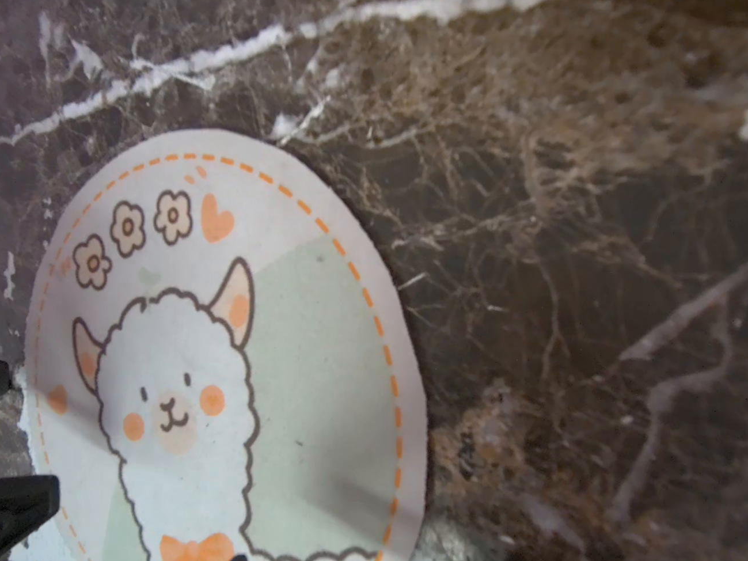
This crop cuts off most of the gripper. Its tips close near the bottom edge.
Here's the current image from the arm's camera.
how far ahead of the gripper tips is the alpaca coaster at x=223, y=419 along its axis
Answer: 4.1 centimeters
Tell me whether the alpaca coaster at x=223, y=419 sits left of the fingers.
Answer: Yes
